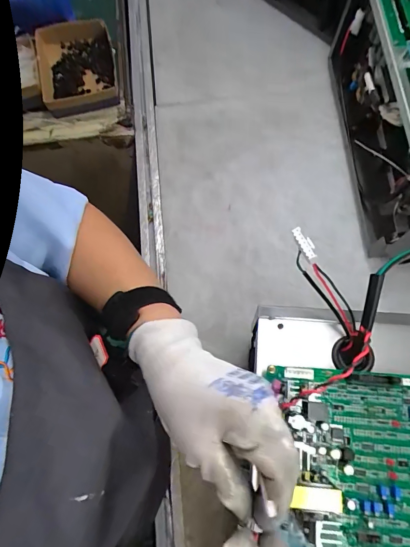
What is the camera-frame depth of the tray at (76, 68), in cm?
67.4
